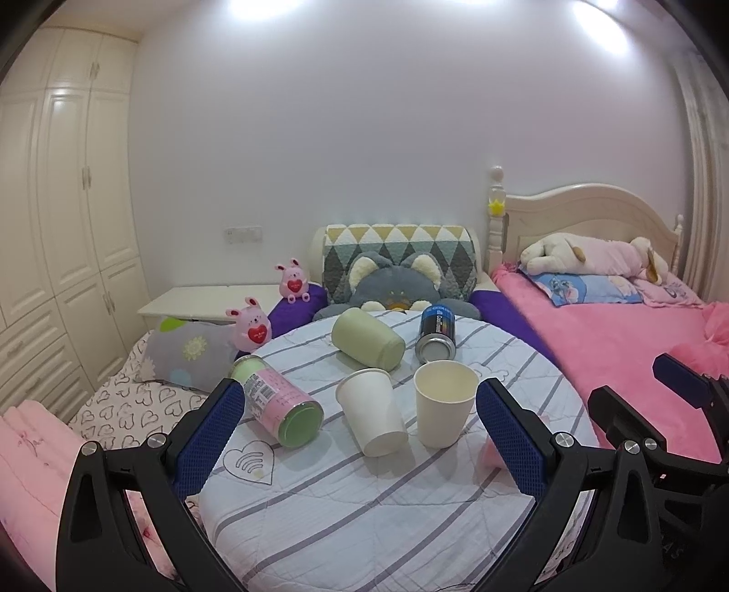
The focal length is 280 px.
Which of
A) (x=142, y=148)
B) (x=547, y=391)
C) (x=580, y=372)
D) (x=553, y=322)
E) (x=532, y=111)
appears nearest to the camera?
(x=547, y=391)

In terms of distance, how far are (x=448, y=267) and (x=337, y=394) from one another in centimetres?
92.4

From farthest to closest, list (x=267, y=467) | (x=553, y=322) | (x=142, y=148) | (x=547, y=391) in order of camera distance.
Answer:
1. (x=142, y=148)
2. (x=553, y=322)
3. (x=547, y=391)
4. (x=267, y=467)

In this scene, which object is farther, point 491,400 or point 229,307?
point 229,307

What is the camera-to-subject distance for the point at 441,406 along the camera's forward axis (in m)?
0.25

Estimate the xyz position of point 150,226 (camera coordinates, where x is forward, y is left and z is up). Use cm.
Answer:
(143.2, 136.8, 48.3)

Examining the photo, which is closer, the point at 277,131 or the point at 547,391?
the point at 547,391

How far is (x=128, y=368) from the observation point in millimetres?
1026

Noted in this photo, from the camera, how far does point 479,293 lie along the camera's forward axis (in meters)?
1.05

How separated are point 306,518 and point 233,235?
4.810 ft

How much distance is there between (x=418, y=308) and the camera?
0.99m

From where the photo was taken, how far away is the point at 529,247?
1137mm

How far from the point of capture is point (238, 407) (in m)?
0.10

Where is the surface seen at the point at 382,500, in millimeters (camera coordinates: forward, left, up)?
(222, -24, -196)

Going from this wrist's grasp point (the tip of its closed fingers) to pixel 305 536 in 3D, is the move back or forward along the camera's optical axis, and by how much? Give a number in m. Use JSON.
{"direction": "forward", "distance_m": 0.053}

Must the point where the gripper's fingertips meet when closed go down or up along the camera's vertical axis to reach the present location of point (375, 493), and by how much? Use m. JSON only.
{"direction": "down", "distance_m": 0.158}

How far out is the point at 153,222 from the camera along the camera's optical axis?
1.42 metres

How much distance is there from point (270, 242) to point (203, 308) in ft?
1.60

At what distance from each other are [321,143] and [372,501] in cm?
132.7

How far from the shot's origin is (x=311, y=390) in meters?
0.39

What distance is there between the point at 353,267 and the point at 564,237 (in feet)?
3.25

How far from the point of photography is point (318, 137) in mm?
1145

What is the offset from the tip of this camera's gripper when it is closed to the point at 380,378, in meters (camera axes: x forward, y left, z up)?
(0.185, -0.025, -0.056)

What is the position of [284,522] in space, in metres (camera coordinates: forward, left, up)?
(0.197, 0.069, -0.210)

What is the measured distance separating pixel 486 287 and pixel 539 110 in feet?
3.15

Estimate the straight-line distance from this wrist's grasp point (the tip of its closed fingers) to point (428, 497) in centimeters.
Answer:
19.7
